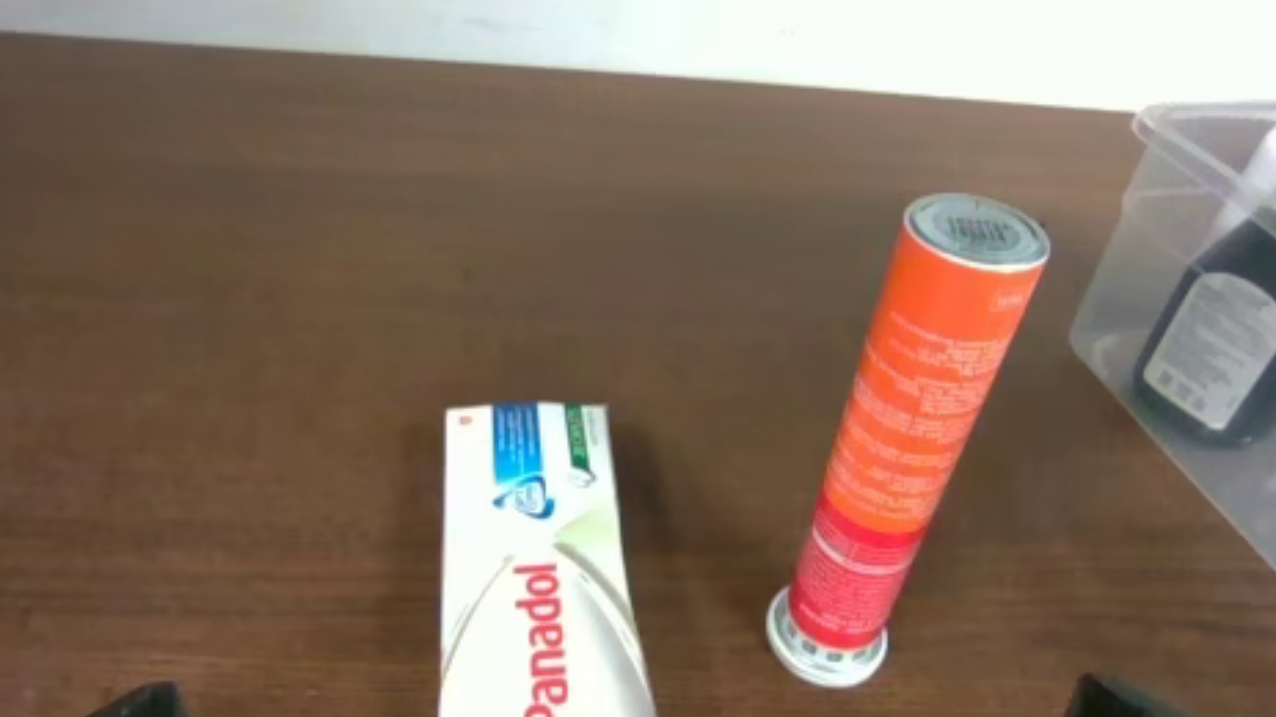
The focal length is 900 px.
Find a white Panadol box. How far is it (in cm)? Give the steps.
Position in the image: (544, 690)
Endpoints: (441, 611), (628, 601)
Span in the image = sqrt((628 - 441)^2 + (611 - 601)^2) = 187 px
Real span ≈ 4.7 cm
Distance from the camera = focal length * real span / span in the image = 900 * 4.7 / 187 = 22.6 cm
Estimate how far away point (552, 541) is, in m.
0.243
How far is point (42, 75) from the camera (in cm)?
49.6
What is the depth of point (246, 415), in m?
0.312
